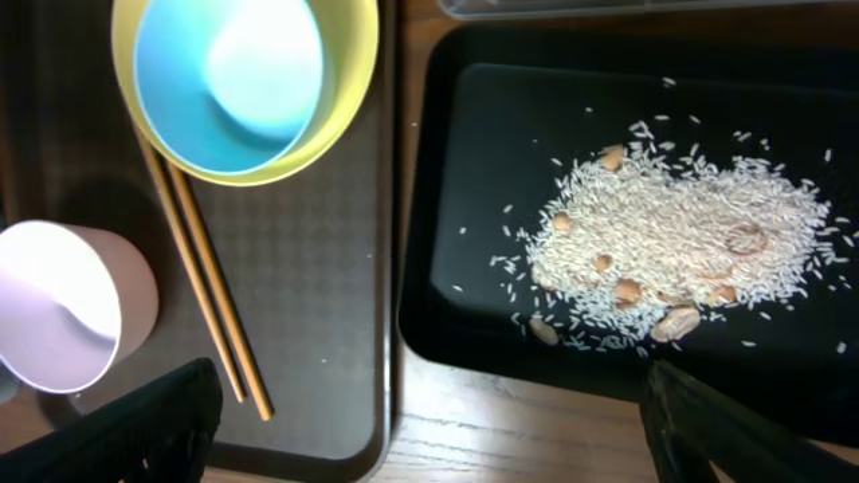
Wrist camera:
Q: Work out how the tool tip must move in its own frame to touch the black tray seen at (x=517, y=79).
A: right by 0.053 m, up by 0.050 m and forward by 0.203 m
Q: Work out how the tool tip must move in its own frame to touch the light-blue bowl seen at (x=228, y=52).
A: left by 0.133 m, up by 0.065 m and forward by 0.241 m
